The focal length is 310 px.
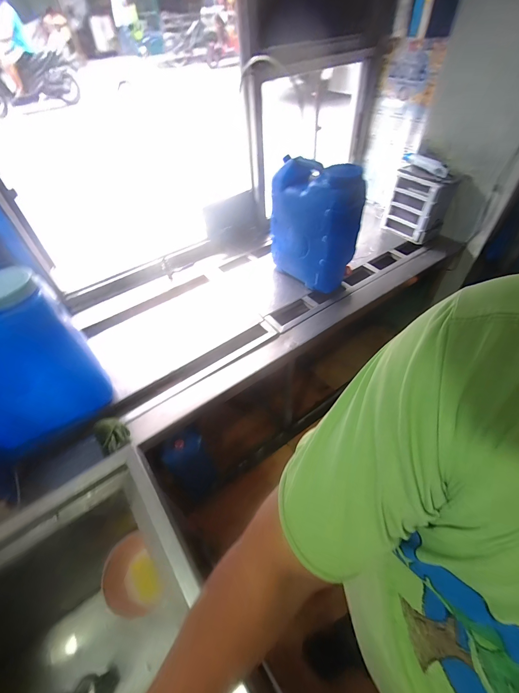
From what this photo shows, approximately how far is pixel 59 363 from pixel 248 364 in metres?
0.553

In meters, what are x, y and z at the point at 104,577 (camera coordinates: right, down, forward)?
(-0.346, 0.517, 0.690)

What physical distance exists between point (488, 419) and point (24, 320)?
90.5 cm

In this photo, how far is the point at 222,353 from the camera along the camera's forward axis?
110.3cm

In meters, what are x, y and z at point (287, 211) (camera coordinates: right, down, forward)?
(0.103, -0.498, 1.138)

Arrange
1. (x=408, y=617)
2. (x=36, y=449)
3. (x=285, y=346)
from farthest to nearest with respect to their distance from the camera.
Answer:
(x=285, y=346)
(x=36, y=449)
(x=408, y=617)

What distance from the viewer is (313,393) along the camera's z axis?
6.202ft

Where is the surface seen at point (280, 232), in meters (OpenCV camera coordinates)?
(0.084, -0.457, 1.236)

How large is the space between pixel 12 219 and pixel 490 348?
139.9 centimetres

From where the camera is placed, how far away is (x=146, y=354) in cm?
140.3

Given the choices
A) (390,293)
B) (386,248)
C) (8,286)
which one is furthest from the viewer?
(386,248)

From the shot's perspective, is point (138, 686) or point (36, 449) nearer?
point (138, 686)

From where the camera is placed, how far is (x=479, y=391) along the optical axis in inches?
6.40

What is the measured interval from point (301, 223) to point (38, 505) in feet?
3.455

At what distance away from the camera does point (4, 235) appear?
42.38 inches

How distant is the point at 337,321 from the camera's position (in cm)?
121.2

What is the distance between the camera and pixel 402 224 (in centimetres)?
156.6

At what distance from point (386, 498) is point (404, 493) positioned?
0.043 feet

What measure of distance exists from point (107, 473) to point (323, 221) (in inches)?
37.63

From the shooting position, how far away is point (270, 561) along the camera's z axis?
26.3 centimetres

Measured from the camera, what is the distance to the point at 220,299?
1490 mm

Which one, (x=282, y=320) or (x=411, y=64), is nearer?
(x=282, y=320)

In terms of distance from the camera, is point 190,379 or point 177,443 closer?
point 190,379
